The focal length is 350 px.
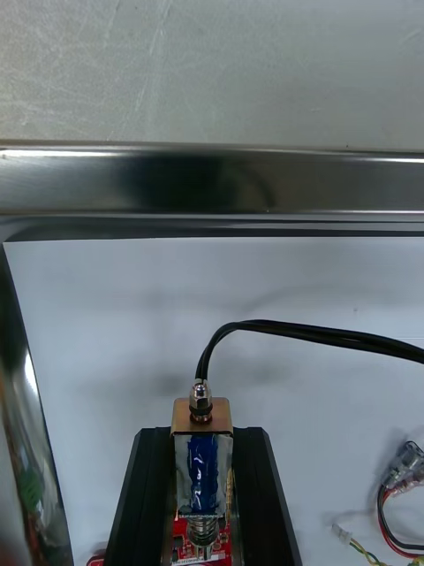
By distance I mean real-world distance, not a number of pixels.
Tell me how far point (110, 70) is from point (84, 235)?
0.040 metres

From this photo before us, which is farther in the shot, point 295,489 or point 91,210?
point 295,489

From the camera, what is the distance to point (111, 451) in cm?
12.3

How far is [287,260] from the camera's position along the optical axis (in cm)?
10.1

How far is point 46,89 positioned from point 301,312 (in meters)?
0.092

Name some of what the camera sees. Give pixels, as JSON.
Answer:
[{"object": "black cable", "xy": [309, 334]}]

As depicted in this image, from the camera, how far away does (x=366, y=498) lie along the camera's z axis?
0.149m

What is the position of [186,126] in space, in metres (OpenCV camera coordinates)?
(-0.004, -0.037, 0.087)

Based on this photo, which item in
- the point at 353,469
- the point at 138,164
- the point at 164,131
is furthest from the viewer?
the point at 353,469

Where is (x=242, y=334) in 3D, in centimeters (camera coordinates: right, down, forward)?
(1.2, 1.9, 11.0)

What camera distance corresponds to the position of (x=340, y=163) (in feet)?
0.209

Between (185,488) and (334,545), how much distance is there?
0.119 metres

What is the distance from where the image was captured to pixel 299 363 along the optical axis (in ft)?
0.383

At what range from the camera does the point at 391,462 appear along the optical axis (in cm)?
14.1

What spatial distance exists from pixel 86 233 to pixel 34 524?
0.358 ft

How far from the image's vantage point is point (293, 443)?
0.131 m

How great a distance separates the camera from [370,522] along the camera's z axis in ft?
0.511

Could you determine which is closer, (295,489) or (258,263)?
(258,263)
